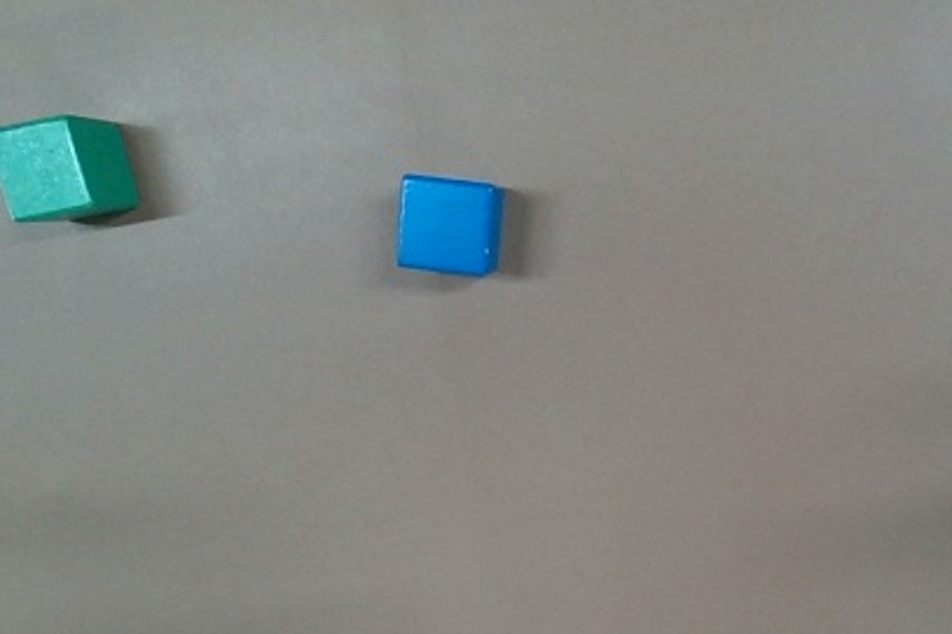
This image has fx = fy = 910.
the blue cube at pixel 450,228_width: 6 centimeters.
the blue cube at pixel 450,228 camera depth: 49 centimeters.
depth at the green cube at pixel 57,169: 49 centimeters.
